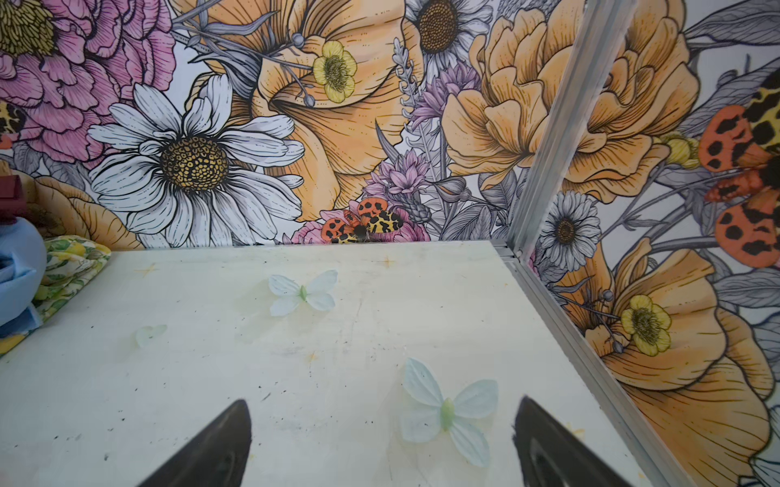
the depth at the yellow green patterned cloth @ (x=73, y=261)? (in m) About 0.377 m
